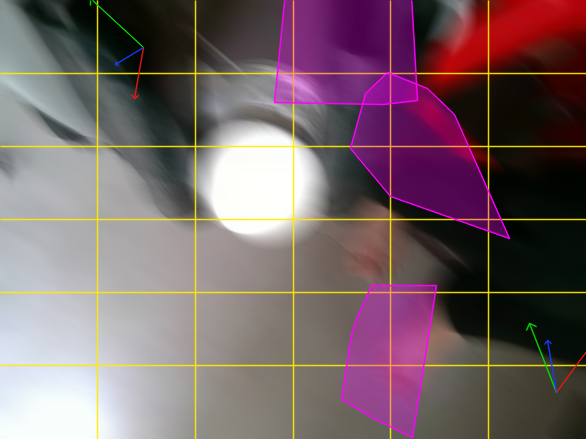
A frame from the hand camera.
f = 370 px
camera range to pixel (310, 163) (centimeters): 8.0
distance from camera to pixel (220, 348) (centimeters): 64.9
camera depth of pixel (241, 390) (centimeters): 66.2
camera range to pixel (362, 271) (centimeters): 67.7
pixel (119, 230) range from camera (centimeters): 59.9
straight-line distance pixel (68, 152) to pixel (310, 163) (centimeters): 62.0
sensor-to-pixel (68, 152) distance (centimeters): 57.9
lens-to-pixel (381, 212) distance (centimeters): 64.1
